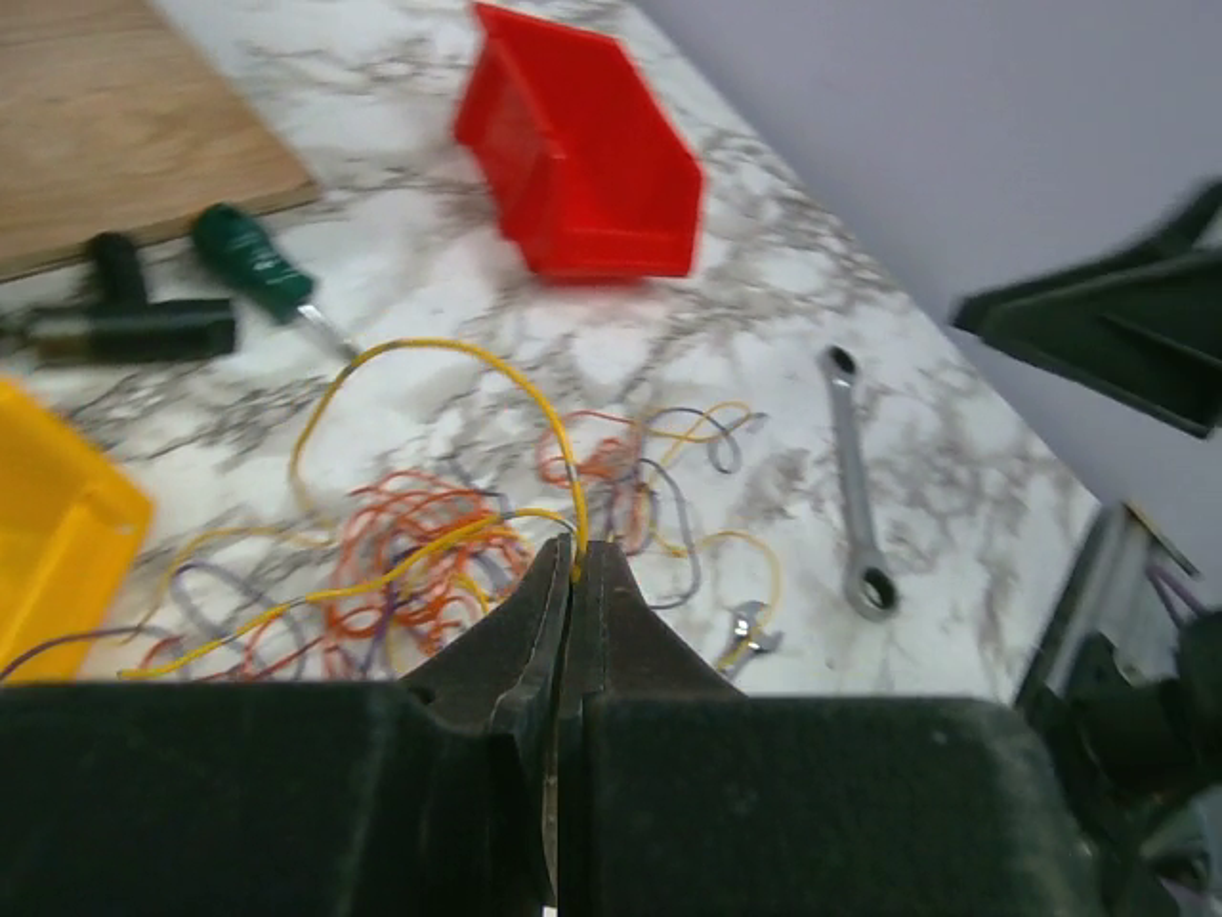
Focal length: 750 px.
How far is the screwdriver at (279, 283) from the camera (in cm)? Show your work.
True size ≈ 2.5 cm
Edges: (259, 305), (295, 268)
Apparent size = √((295 − 259)² + (305 − 268)²) = 52 px
Distance from the camera = focal length × true size ÷ apparent size = 750 × 2.5 ÷ 52 = 36.1 cm
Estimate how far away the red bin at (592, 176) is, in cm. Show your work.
True size ≈ 16.8 cm
Edges: (456, 129), (700, 173)
Apparent size = √((700 − 456)² + (173 − 129)²) = 248 px
Distance from the camera = focal length × true size ÷ apparent size = 750 × 16.8 ÷ 248 = 50.8 cm
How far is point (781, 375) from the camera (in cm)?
54.9
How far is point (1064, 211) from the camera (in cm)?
63.9
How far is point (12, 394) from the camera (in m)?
0.219
